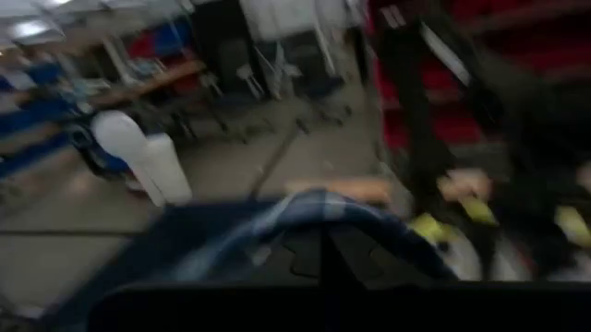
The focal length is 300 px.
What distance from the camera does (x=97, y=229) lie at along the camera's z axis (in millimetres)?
2663

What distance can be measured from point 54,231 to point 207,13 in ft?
9.086

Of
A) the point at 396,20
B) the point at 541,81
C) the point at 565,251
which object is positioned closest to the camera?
the point at 565,251

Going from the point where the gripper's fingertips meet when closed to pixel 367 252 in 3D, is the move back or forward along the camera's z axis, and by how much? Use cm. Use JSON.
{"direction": "back", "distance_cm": 3.9}

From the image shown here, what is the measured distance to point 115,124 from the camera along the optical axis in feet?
6.947

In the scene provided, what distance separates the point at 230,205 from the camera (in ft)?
1.341

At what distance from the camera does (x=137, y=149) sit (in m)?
2.237

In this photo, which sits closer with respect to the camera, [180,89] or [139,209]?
[139,209]

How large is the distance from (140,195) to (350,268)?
11.117ft

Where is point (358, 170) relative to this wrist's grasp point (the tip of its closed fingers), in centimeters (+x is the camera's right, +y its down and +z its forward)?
(48.4, -1.1, 232.5)

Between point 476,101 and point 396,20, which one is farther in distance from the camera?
point 396,20

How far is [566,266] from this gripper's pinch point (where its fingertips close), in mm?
308

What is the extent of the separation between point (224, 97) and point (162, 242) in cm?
340.5

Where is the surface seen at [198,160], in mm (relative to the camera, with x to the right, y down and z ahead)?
(-1114, -91, 3335)

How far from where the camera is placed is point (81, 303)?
307 millimetres

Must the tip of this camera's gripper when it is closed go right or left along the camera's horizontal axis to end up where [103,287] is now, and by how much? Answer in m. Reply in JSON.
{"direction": "left", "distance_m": 0.225}

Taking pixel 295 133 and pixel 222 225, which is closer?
pixel 222 225

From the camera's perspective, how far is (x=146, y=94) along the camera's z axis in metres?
3.130

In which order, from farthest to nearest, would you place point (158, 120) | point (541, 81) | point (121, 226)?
point (158, 120)
point (121, 226)
point (541, 81)

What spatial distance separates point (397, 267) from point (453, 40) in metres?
0.440

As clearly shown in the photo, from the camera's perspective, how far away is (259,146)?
329.7 centimetres

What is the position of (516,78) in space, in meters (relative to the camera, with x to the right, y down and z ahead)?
(0.261, -0.108, 0.353)

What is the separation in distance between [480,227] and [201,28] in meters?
3.753

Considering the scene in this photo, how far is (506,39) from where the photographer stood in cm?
67.2

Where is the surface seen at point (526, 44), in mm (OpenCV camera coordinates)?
(513, -279, 663)

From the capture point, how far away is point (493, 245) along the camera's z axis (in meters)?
0.325

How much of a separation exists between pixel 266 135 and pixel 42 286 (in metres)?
2.378
